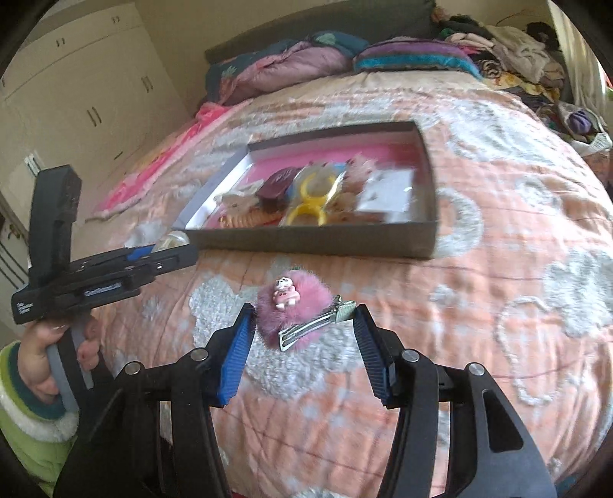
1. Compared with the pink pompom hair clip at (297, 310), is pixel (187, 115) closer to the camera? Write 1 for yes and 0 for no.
0
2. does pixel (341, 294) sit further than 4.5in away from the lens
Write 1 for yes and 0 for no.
1
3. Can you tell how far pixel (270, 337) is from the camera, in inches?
approximately 3.9in
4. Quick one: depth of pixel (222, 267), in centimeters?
approximately 24.5cm
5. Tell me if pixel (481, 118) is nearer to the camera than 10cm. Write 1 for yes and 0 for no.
0
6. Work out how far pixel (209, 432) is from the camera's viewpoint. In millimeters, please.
approximately 41mm
